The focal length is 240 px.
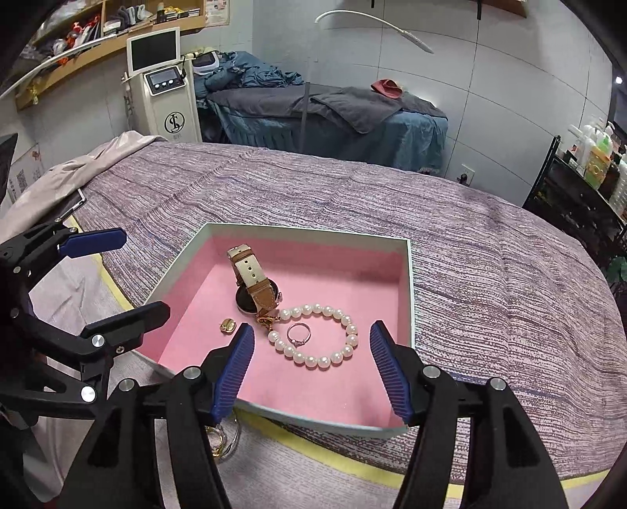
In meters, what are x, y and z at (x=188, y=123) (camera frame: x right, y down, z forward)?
(-0.759, -0.850, 1.133)

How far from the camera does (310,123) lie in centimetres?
75.8

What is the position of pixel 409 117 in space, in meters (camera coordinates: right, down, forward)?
(0.336, -0.513, 0.681)

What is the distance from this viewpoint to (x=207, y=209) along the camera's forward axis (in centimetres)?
31.3

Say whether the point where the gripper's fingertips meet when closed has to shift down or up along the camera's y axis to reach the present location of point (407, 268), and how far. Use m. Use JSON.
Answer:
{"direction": "up", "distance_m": 0.033}

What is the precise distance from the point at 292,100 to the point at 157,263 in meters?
0.930

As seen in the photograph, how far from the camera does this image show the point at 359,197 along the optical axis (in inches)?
12.58

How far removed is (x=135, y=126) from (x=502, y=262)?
1755 millimetres

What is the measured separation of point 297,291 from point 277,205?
15.0 cm

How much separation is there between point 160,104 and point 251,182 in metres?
1.203

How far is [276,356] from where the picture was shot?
17.6 cm

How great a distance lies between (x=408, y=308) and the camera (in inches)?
6.00

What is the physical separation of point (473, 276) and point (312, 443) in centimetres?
21.6

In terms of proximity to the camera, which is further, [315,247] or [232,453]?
[315,247]

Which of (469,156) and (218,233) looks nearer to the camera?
(218,233)

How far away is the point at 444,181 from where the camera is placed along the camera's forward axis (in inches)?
14.03

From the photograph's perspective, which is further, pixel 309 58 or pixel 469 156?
pixel 309 58

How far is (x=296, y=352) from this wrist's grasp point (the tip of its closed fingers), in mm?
53

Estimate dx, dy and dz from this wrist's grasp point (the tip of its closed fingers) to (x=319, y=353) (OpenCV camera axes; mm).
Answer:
(4, 32, 47)

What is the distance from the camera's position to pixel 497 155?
84.3 cm

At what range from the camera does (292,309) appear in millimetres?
197

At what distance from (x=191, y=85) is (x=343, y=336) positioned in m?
1.558

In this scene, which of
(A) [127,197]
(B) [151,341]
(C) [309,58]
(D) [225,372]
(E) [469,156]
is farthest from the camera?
(C) [309,58]

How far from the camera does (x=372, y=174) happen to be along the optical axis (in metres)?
0.375

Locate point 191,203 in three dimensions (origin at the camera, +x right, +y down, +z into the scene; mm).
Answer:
(-184, -92, 323)

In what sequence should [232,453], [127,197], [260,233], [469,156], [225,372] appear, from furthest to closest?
[469,156] > [127,197] > [260,233] > [232,453] > [225,372]

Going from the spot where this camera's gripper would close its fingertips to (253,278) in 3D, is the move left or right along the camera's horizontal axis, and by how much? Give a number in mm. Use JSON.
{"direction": "left", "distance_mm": 44}
